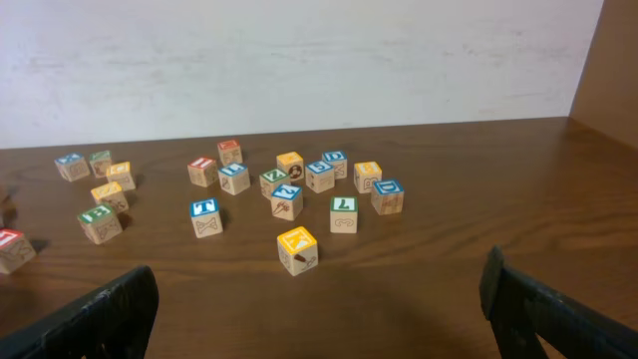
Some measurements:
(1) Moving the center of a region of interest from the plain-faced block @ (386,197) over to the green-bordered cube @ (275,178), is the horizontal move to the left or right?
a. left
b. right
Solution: a. left
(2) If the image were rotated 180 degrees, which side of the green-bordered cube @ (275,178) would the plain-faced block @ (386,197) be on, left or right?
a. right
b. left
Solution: b. left
